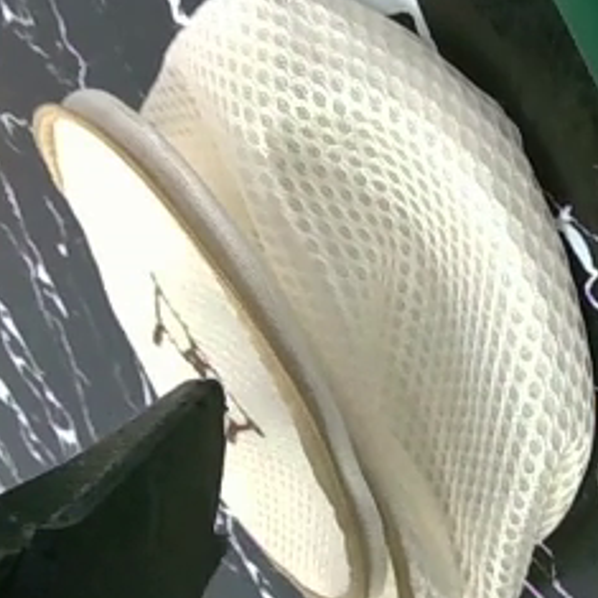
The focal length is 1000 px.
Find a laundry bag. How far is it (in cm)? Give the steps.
Pixel: (405, 271)
Endpoints: (194, 17), (525, 581)
Size in the image = sqrt((525 - 194)^2 + (581 - 17)^2) = 654 px
Actual size ≈ 15.4 cm
Depth = focal length * actual size / size in the image = 1000 * 15.4 / 654 = 23.5 cm
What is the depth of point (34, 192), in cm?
42.0
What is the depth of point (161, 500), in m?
0.118
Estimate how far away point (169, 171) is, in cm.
21.3
